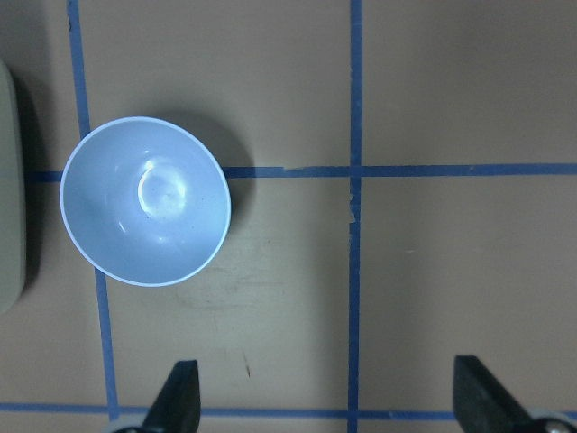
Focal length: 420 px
the spot at 233,159 depth	378mm
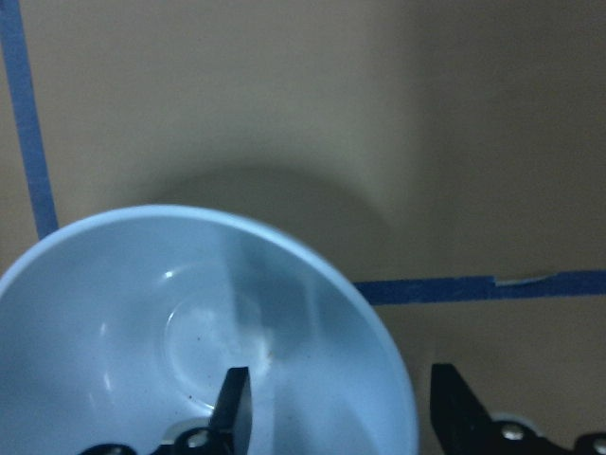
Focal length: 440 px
the spot at 566,108 depth	156mm
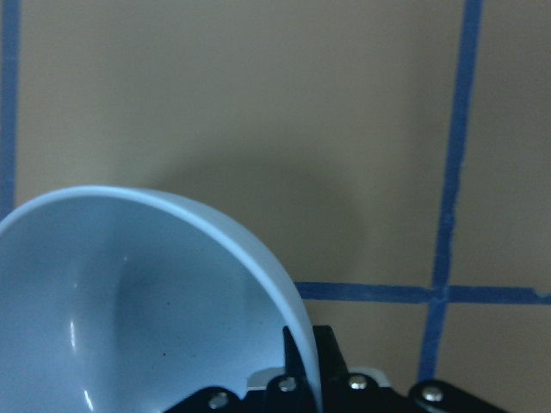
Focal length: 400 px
the spot at 6,164 depth	219mm
